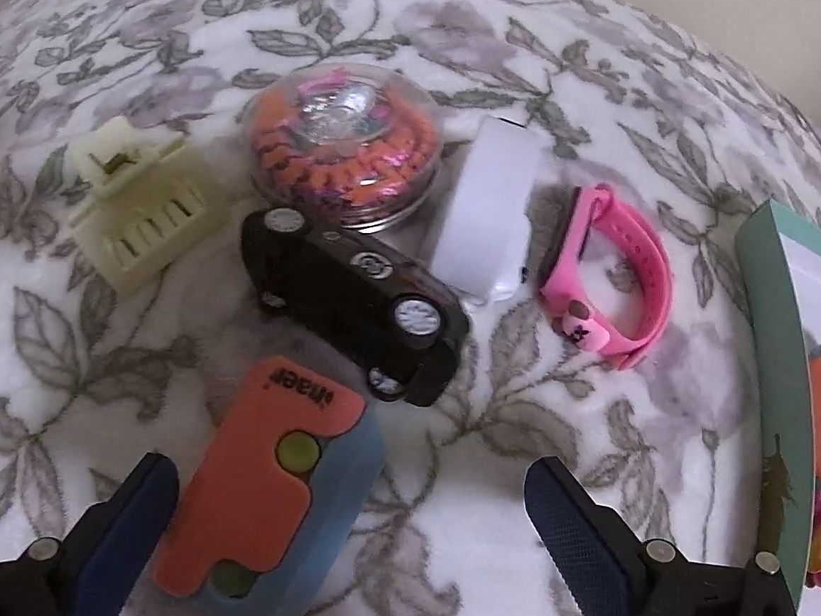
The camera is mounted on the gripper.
If you cut out the pink wristband and the black toy car and pasted them in a row keeping their left-to-right order, which would be leftmost, the pink wristband or the black toy car?
The black toy car
If the arm picks up objects in order from the left of the image to the right, which does it grab first, the black toy car or the pink wristband?
The black toy car
